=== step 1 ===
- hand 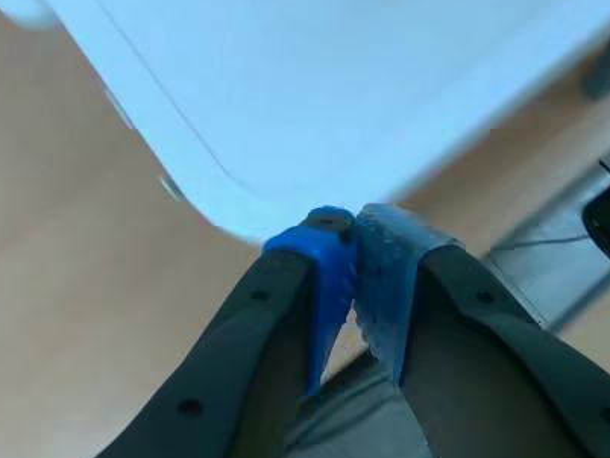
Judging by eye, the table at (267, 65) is 27.8 cm from the camera.
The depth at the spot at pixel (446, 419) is 9.7 cm.
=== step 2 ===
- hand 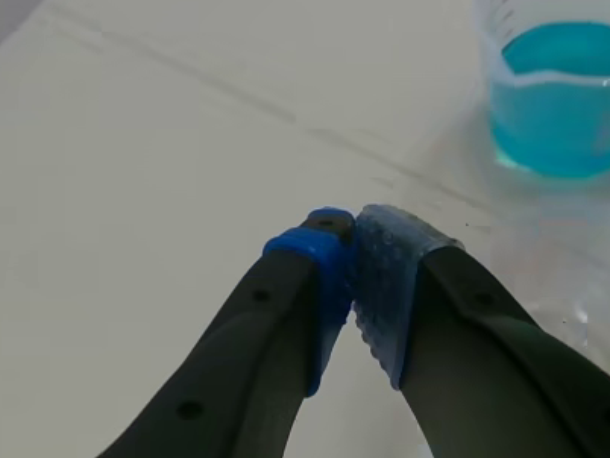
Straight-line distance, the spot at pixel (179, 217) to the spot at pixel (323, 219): 22.4 cm.
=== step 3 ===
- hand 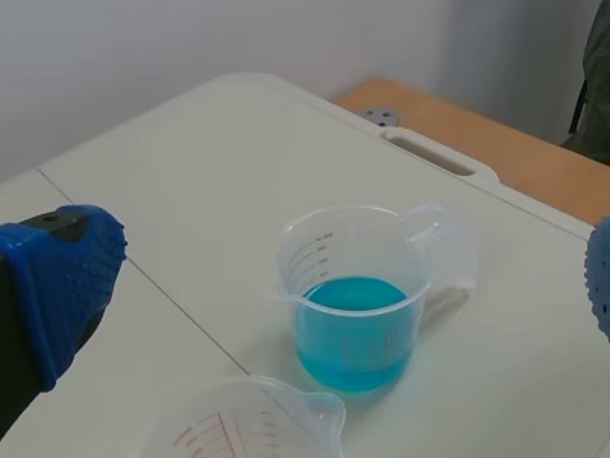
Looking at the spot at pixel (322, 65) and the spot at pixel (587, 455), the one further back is the spot at pixel (322, 65).
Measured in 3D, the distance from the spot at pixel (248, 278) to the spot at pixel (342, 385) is 12.6 cm.
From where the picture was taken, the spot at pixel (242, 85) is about 68.0 cm away.
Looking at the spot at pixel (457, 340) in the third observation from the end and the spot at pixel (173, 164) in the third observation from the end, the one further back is the spot at pixel (173, 164) in the third observation from the end.
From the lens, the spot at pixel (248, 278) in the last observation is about 45.6 cm away.
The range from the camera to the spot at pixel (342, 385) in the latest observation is 36.6 cm.
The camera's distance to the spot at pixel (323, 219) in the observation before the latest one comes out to 12.8 cm.
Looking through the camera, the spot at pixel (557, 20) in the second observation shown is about 29.1 cm away.
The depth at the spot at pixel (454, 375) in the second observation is 9.4 cm.
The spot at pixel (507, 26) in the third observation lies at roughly 133.9 cm from the camera.
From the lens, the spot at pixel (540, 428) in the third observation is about 34.7 cm away.
